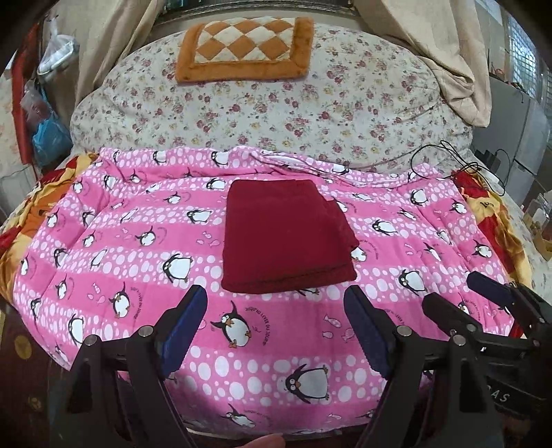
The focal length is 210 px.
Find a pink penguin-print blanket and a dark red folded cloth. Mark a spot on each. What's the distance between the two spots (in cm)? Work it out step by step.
Pink penguin-print blanket: pixel (121, 248), depth ≈ 32.0 cm
Dark red folded cloth: pixel (286, 238), depth ≈ 31.6 cm
Difference in the image plane ≈ 30.7 cm
Depth difference = 32.0 − 31.6 = 0.4 cm
Total distance = √(difference in the image plane² + depth difference²) = √(30.7² + 0.4²) = 30.7 cm
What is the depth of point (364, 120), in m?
0.54
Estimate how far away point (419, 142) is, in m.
0.53
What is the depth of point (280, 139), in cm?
53.8
